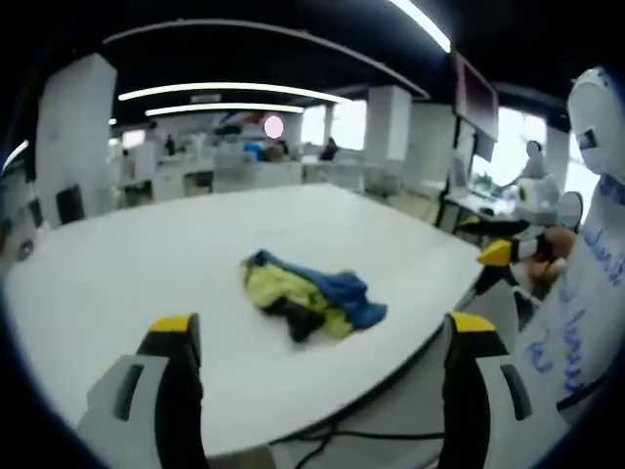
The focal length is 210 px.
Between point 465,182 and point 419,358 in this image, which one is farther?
point 465,182

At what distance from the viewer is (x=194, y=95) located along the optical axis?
432.3cm

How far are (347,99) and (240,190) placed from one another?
519.5cm

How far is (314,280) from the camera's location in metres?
0.36

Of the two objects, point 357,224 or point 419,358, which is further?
point 357,224

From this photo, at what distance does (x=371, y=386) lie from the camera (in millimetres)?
244

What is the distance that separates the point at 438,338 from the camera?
336 millimetres

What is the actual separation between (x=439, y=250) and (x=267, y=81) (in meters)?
5.56

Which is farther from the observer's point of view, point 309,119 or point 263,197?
point 309,119

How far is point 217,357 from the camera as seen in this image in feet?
0.86

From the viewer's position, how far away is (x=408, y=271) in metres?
0.55

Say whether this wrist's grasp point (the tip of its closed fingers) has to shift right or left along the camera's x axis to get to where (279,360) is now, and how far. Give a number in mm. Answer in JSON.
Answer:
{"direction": "left", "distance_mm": 64}

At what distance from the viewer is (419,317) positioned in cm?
38.5

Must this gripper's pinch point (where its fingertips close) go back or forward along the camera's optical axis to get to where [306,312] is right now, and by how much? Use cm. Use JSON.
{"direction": "forward", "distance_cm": 19.8}

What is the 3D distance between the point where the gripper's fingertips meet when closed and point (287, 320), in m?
0.24

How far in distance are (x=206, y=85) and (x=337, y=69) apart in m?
2.99

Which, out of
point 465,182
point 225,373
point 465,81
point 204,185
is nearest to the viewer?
point 225,373

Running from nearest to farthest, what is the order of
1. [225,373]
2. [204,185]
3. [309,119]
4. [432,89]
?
1. [225,373]
2. [204,185]
3. [432,89]
4. [309,119]

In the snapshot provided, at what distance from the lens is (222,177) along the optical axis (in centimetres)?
188.6

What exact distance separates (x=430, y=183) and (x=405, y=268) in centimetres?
221.8

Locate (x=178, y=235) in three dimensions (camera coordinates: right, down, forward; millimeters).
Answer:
(-504, 26, 608)

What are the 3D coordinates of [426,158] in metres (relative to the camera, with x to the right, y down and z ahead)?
(2.716, -1.798, 4.648)

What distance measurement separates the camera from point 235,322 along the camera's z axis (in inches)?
13.38

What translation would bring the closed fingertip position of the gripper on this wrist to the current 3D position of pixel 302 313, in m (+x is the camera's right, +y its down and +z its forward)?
(-0.028, 0.088, 0.196)

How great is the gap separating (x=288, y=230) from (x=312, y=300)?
0.42m

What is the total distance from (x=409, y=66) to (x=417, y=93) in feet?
4.21

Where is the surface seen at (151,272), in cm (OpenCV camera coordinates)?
(-45.8, 11.8, 41.5)
